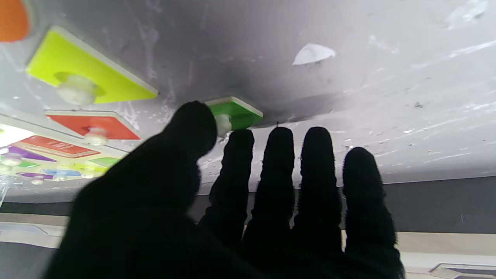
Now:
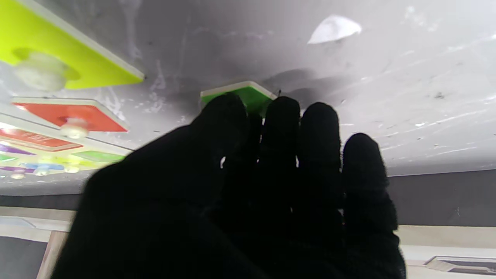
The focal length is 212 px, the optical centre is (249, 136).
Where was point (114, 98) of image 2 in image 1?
[131, 110]
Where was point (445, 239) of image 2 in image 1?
[449, 246]
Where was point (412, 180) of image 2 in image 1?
[414, 187]
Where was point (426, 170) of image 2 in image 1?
[427, 177]
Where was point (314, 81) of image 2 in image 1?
[302, 94]
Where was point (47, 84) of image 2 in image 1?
[81, 100]
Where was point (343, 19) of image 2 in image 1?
[319, 46]
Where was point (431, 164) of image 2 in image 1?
[430, 170]
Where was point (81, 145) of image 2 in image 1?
[98, 152]
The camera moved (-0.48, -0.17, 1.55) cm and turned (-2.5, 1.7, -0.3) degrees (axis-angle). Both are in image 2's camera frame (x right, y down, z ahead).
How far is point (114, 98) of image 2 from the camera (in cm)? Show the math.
Match in image 1: (131, 110)
Lens distortion: small
Without the rotation = (131, 110) rotated by (2.5, -1.7, 0.3) degrees = (122, 99)
Shift in x = 122 − 114 = 8 px, too small to triangulate
Depth by eye ≈ 11.1 cm
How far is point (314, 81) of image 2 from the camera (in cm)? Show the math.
Match in image 1: (302, 94)
Lens distortion: small
Without the rotation = (302, 94) rotated by (2.5, -1.7, 0.3) degrees = (296, 85)
Shift in x = 296 − 314 = -18 px
Pixels from centre = 296 − 249 = 47 px
Depth = (focal length × move right − pixels from centre × move ahead) ÷ shift = (212 × (-0.48) − 47 × 1.55) ÷ (-18) = (-101.76 − 72.85) ÷ (-18) = -174.61 ÷ (-18) = 9.7 cm
